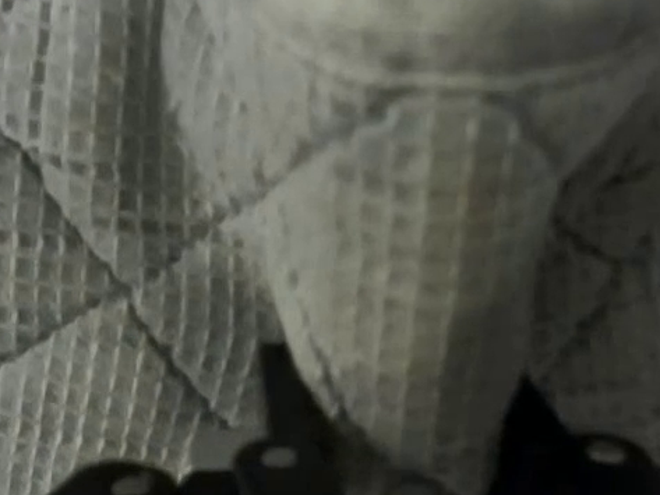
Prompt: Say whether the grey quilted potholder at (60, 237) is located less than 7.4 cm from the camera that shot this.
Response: Nope.

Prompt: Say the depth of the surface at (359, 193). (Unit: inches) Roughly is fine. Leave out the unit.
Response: 5

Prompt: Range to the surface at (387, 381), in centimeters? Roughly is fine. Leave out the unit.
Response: 14

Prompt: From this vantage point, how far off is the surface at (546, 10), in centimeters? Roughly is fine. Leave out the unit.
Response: 11

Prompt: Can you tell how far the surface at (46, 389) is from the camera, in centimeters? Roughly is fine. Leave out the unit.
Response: 17

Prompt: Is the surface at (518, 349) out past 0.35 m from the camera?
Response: Nope.

